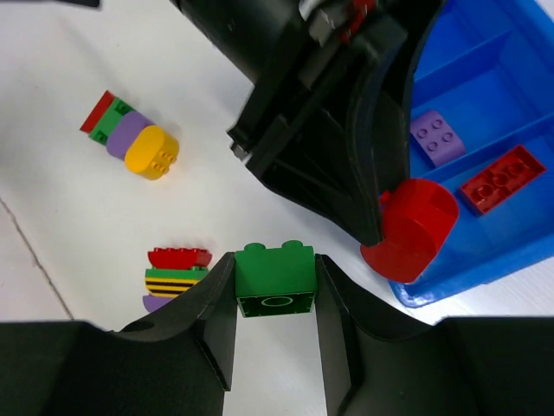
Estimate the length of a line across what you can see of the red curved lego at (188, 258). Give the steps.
Physical size ≈ 6.6 cm
Edge pixels: (149, 258), (210, 258)
Size in the image = 210 − 149 = 61 px
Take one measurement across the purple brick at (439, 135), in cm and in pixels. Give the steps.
Physical size ≈ 3.2 cm
Edge pixels: (423, 149), (451, 127)
Size in the image = √((451 − 423)² + (149 − 127)²) = 36 px
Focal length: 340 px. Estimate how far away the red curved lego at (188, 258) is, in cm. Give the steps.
Depth = focal length × physical size ÷ size in the image = 340 × 6.6 ÷ 61 = 36.8 cm
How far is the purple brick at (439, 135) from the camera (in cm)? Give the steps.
Depth = focal length × physical size ÷ size in the image = 340 × 3.2 ÷ 36 = 30.2 cm
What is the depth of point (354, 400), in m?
0.073
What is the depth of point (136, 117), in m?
0.416
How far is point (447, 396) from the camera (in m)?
0.038
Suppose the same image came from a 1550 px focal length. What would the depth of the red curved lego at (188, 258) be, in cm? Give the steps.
Depth = focal length × physical size ÷ size in the image = 1550 × 6.6 ÷ 61 = 167.7 cm
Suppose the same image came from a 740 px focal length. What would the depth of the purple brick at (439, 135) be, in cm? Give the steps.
Depth = focal length × physical size ÷ size in the image = 740 × 3.2 ÷ 36 = 65.8 cm
